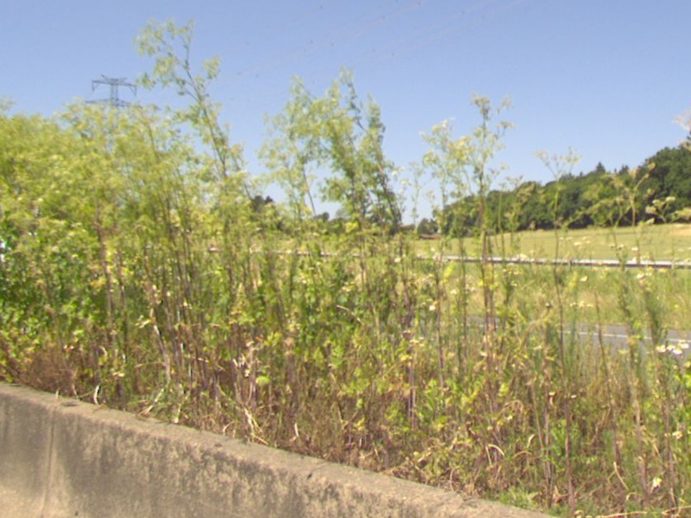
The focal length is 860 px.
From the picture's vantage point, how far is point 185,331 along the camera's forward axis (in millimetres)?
4596

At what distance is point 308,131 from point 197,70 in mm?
581

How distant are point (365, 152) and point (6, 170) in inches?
142

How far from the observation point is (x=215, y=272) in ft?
13.9

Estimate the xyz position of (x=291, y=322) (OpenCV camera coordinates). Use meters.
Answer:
(-0.23, 0.27, 3.78)

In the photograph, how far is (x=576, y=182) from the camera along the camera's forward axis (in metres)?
2.12

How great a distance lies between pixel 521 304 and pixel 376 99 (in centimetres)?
156

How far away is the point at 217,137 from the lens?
3.84 m

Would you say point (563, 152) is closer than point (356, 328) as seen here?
Yes

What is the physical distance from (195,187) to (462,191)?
1.76 metres

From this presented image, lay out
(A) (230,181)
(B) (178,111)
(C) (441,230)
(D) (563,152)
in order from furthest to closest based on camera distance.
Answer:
(B) (178,111), (A) (230,181), (C) (441,230), (D) (563,152)

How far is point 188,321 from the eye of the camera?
15.4 feet

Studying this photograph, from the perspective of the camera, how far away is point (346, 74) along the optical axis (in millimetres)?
4325

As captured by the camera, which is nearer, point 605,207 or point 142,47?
point 605,207

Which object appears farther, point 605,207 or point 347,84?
point 347,84

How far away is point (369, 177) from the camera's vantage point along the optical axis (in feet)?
13.3

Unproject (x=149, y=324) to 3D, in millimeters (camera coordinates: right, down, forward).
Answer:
(-997, 327, 4598)

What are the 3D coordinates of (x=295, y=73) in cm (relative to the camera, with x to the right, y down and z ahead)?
(-25, -91, 440)

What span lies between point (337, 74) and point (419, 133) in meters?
0.92

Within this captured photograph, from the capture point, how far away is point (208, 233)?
3956mm

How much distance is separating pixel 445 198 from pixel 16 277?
2898 mm

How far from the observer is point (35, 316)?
5.29 metres

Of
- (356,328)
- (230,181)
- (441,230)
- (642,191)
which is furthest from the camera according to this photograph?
(356,328)
